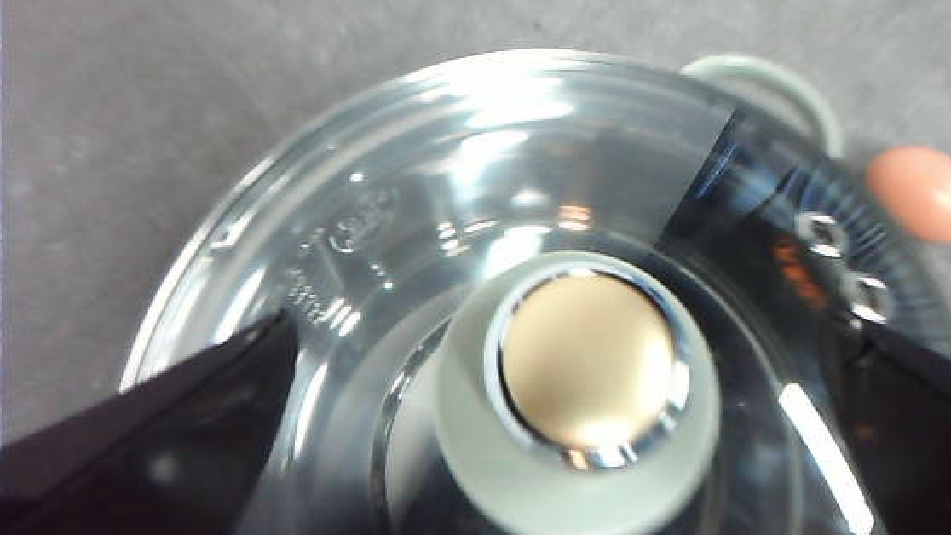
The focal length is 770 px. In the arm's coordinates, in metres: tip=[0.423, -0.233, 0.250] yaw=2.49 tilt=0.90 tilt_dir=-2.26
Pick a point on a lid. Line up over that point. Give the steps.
Lid: at (428, 208)
Going straight down, the gripper lands at: (549, 396)
Error right in the picture ≈ -0.042 m
Error up in the picture ≈ 0.090 m
Picture right, in the arm's axes = (cos(yaw), sin(yaw)) = (cos(2.49), sin(2.49)) = (-0.795, 0.606)
Picture up, in the arm's axes = (-sin(yaw), cos(yaw)) = (-0.606, -0.795)
Move = error right × picture right + error up × picture up = -0.042 × (-0.795, 0.606) + 0.090 × (-0.606, -0.795) = (-0.021, -0.097) m
Target = tip + move = (0.423, -0.233) + (-0.021, -0.097) = (0.402, -0.330) m
Length of the move = √((-0.021)² + (-0.097)²) = 0.099 m
Already lined up (within 0.02 m)? 0.099 ≥ 0.02, so no
